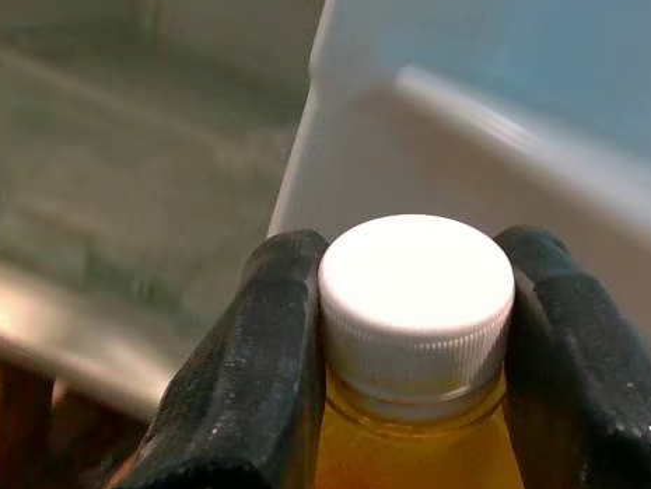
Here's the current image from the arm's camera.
Which would the camera see as farther away: the surface at [317, 273] or the surface at [209, 173]?
=> the surface at [209, 173]
how much farther is the surface at [202, 205] compared to the surface at [441, 278]
[mm] No need to be exact.
=> 444 mm
What's the distance to the surface at [45, 201] from the camera position, in mm? No need to be exact.
=> 565 mm
The surface at [304, 285]: more than 100 mm from the lens or not? Yes or no?
=> no
distance camera the surface at [123, 167]
[mm] No need to be exact.
=> 527 mm
